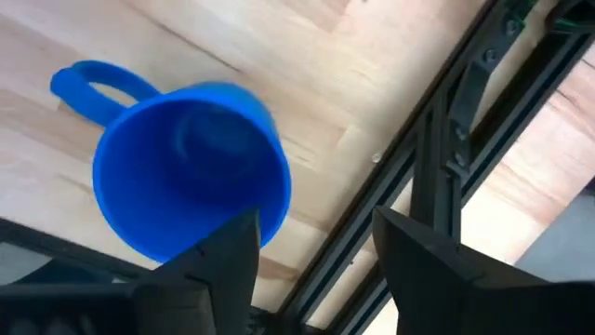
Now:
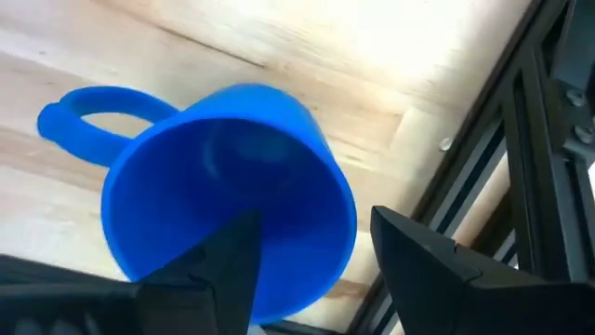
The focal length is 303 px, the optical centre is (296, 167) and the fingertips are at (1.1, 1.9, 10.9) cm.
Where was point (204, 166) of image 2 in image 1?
[177, 144]
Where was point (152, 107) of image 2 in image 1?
[140, 87]
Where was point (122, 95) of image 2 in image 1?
[118, 72]
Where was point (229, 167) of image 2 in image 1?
[198, 150]
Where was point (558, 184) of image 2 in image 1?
[439, 192]
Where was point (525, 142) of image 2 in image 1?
[426, 162]
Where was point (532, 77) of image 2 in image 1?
[437, 114]
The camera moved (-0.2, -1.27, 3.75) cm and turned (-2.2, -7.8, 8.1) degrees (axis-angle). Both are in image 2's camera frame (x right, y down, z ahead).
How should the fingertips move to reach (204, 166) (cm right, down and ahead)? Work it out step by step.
Match in image 1: (177, 144)
Lens distortion: small
With the camera's turn undone = (177, 144) rotated by (2.2, 7.8, -8.1) degrees = (219, 147)
Disparity in y = 147 - 166 = -19 px
Pixels from centre = 147 - 167 = -20 px
Depth = (focal length * move down - pixels from centre * move ahead) / disparity = (303 * (-1.27) - (-20) * 3.75) / (-19) = (-384.81 - (-75)) / (-19) = -309.81 / (-19) = 16.3 cm
Right of the camera = (x - centre x) * depth / focal length = (204 - 296) * 16.3 / 303 = -4.9 cm
Down from the camera = (y - centre y) * depth / focal length = (166 - 167) * 16.3 / 303 = -0.1 cm
Offset = (right, down, depth) - fingertips = (-4.9, -0.1, 16.3) - (1.1, 1.9, 10.9) = (-6.0, -2.0, 5.4) cm
Between the fingers? no
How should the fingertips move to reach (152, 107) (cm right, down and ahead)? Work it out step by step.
Match in image 1: (140, 87)
Lens distortion: small
With the camera's turn undone = (140, 87) rotated by (2.2, 7.8, -8.1) degrees = (178, 99)
Disparity in x = 178 - 152 = 26 px
Pixels from centre = 178 - 296 = -118 px
Depth = (focal length * move right - pixels from centre * move ahead) / disparity = (303 * (-0.2) - (-118) * 3.75) / 26 = (-60.6 - (-442.5)) / 26 = 381.9 / 26 = 14.7 cm
Right of the camera = (x - centre x) * depth / focal length = (152 - 296) * 14.7 / 303 = -7.0 cm
Down from the camera = (y - centre y) * depth / focal length = (107 - 167) * 14.7 / 303 = -2.9 cm
Offset = (right, down, depth) - fingertips = (-7.0, -2.9, 14.7) - (1.1, 1.9, 10.9) = (-8.1, -4.8, 3.8) cm
Between the fingers? no
